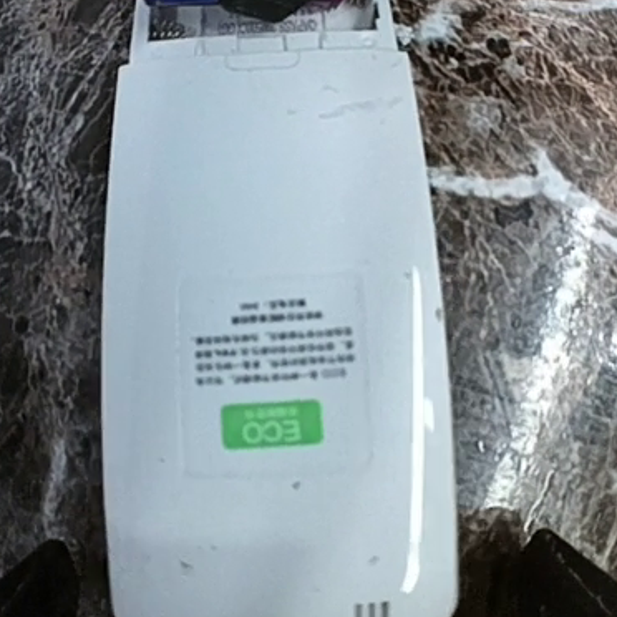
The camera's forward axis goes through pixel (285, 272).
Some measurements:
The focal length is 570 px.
Q: how far away is the green label from the gripper's fingertips in x, y and z? use cm and camera axes x right, y down, z forward, measuring from the fingertips.
A: (-0.2, -3.2, -1.0)
